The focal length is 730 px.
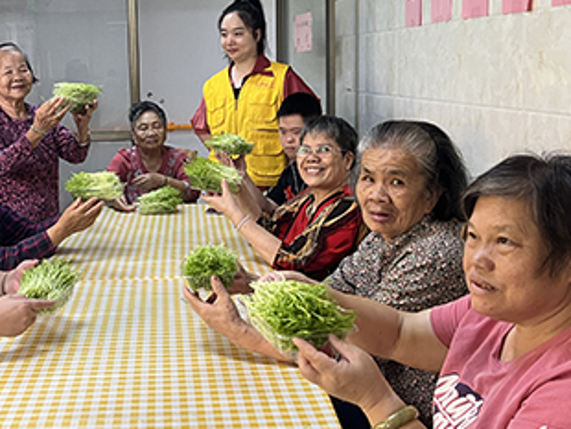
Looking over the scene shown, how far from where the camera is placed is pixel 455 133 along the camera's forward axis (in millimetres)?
3217

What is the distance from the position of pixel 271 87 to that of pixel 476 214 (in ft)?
9.53

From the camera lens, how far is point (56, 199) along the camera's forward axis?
147 inches

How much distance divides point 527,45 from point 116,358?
1.78 meters

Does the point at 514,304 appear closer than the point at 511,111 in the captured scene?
Yes

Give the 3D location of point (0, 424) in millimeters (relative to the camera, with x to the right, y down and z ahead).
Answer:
(-536, 396, 1352)

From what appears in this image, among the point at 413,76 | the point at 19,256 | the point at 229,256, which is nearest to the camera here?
the point at 229,256

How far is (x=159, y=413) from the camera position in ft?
4.67

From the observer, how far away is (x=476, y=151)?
9.91ft

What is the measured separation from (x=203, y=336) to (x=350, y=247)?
692mm

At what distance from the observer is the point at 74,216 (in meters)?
2.51

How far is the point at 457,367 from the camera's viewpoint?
1.50 m

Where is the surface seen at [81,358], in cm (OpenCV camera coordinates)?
(-47, 33, 167)

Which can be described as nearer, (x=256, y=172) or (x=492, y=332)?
(x=492, y=332)

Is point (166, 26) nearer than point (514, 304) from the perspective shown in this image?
No

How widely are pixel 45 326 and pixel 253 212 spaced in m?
1.42

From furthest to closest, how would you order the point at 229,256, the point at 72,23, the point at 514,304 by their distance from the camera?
1. the point at 72,23
2. the point at 229,256
3. the point at 514,304

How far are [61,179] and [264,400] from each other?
167 inches

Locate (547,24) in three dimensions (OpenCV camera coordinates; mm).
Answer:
(846, -622, 2474)

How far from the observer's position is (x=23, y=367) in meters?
1.61

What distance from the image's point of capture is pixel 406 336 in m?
1.74

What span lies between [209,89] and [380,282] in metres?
2.63

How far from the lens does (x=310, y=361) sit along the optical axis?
1.18 m
